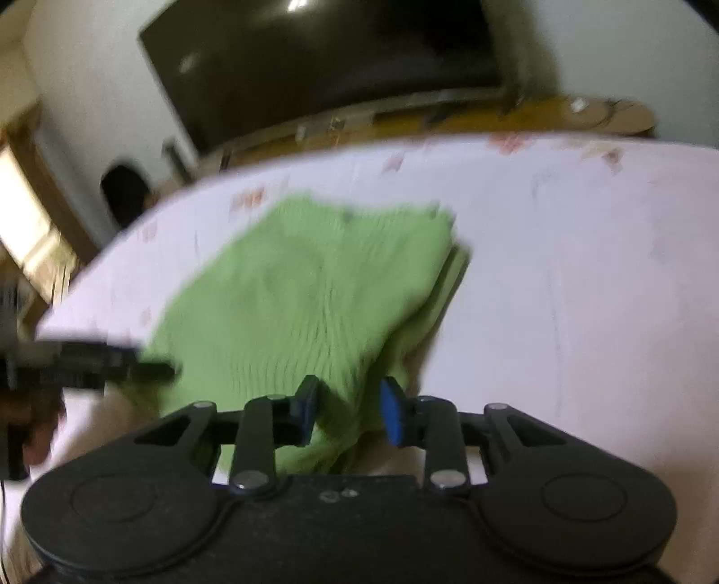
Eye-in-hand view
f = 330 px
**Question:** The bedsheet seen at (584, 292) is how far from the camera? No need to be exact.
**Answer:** about 21 cm

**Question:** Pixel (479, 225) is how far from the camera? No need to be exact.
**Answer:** about 30 cm

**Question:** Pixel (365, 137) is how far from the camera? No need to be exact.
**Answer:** about 84 cm

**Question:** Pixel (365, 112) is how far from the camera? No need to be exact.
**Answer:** about 90 cm

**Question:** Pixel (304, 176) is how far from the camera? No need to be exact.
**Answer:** about 50 cm

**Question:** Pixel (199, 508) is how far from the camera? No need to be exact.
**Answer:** about 5 cm

